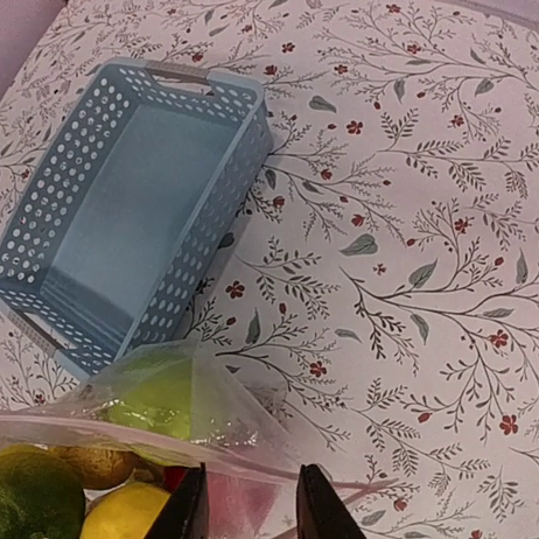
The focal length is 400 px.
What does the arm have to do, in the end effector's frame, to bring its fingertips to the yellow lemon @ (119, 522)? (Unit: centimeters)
6.1 centimetres left / 8.5 centimetres down / 3.2 centimetres forward

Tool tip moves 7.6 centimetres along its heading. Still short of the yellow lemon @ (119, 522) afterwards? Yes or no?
No

